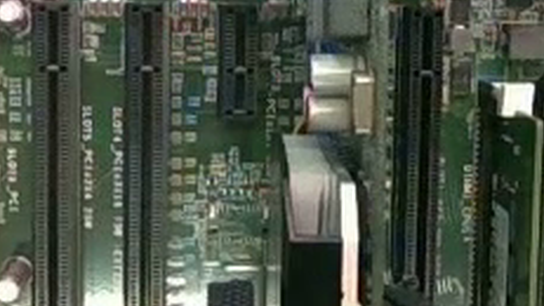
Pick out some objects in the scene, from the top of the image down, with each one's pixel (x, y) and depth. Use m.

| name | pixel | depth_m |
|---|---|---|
| black RAM slot | [236, 22] | 0.211 |
| black PCIe slot | [418, 71] | 0.210 |

